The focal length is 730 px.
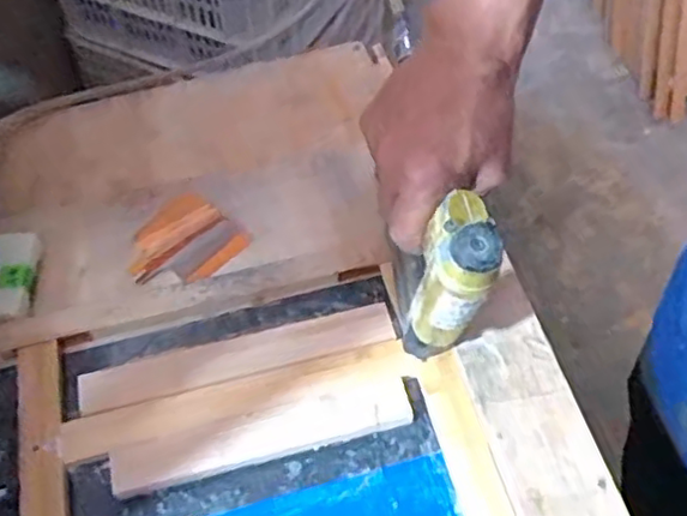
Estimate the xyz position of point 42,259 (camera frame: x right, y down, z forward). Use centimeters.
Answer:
(-23.4, 0.1, 56.7)

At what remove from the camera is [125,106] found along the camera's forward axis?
70.6cm

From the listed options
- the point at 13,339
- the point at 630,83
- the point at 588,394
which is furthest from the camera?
the point at 630,83

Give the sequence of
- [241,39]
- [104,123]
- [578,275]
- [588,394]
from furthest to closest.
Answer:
[578,275] > [588,394] > [241,39] > [104,123]

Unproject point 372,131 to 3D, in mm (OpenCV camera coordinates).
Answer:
(17, -76, 438)

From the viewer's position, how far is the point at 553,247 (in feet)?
4.803

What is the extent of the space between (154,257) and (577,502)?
353 mm

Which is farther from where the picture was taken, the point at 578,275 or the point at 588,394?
the point at 578,275

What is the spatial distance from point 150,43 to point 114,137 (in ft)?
1.713

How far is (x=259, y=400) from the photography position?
0.500 metres

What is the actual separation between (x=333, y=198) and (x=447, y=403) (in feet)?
0.660

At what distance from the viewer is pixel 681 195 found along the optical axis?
1.563m

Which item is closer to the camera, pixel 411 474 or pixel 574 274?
pixel 411 474

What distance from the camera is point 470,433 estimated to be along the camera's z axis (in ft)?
1.588

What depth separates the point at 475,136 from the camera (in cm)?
41.2

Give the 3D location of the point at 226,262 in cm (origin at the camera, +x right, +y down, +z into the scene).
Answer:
(-9.3, 0.3, 57.9)

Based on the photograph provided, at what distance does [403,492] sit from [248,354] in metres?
0.141

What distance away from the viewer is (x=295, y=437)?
486 millimetres

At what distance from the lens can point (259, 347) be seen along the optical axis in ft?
1.696

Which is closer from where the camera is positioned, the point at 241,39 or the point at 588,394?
the point at 241,39

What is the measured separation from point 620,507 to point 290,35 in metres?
0.901

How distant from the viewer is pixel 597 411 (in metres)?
1.279

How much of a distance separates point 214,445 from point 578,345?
102.2 centimetres
